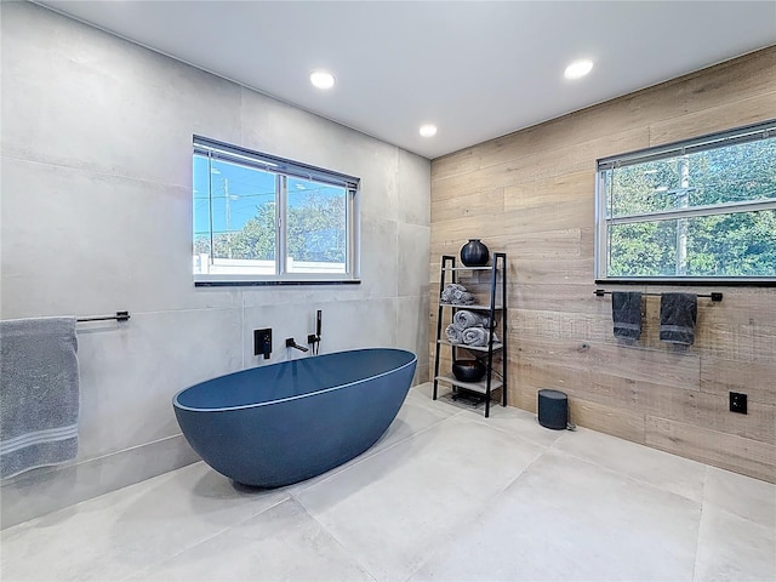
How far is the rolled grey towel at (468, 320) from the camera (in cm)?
334.1
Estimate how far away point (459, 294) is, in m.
3.465
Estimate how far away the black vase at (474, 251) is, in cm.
333.3
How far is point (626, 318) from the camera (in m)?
2.518
